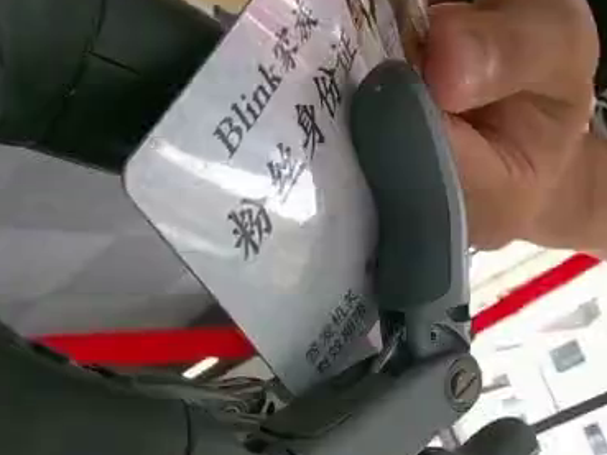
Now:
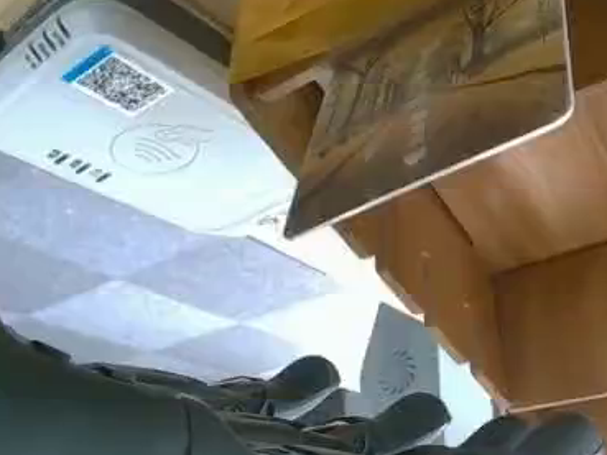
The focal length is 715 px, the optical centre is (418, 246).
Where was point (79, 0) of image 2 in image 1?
out of view
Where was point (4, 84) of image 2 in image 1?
out of view
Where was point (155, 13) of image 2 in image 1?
out of view
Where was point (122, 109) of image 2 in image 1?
out of view
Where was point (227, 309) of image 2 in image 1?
[108, 221]
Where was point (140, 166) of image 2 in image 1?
out of view
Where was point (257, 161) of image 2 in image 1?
out of view
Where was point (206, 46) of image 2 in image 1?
out of view
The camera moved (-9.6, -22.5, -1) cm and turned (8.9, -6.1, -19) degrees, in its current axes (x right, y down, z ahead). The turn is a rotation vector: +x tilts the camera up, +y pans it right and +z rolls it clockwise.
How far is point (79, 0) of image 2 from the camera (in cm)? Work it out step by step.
Match in image 1: out of view, so can't triangulate
Estimated depth ≈ 20.0 cm
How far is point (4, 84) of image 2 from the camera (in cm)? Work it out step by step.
Match in image 1: out of view, so can't triangulate
Estimated depth ≈ 21.8 cm
